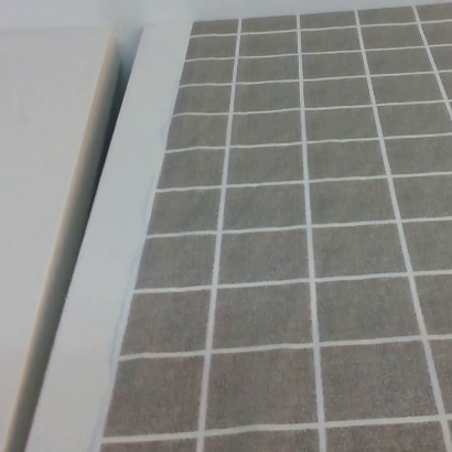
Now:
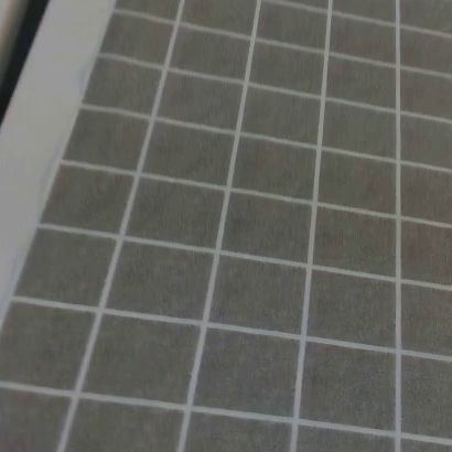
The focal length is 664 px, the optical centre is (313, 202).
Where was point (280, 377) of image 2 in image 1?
[397, 307]
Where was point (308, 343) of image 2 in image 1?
[416, 277]
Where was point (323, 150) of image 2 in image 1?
[385, 138]
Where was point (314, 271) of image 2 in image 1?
[404, 224]
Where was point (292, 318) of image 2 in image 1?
[394, 260]
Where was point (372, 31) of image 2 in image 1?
[404, 54]
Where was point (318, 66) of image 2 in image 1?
[363, 86]
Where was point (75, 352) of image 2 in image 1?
[197, 321]
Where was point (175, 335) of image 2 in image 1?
[287, 292]
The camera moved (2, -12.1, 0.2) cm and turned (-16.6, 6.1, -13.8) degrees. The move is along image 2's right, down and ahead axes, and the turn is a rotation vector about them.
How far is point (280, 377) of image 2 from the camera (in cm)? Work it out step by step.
Same point in image 1: (397, 307)
Lens distortion: small
Without the rotation = (397, 307) rotated by (16.6, -6.1, 13.8) degrees = (322, 123)
Disparity in y = 123 - 377 = -254 px
Pixels from centre = 123 - 202 = -79 px
Depth = (focal length * move down - pixels from centre * move ahead) / disparity = (664 * (-12.1) - (-79) * 0.2) / (-254) = (-8034.4 - (-15.8)) / (-254) = -8018.6 / (-254) = 31.6 cm
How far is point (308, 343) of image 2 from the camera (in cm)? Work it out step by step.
Same point in image 1: (416, 277)
Lens distortion: small
Without the rotation = (416, 277) rotated by (16.6, -6.1, 13.8) degrees = (348, 99)
Disparity in y = 99 - 343 = -244 px
Pixels from centre = 99 - 202 = -103 px
Depth = (focal length * move down - pixels from centre * move ahead) / disparity = (664 * (-12.1) - (-103) * 0.2) / (-244) = (-8034.4 - (-20.6)) / (-244) = -8013.8 / (-244) = 32.8 cm
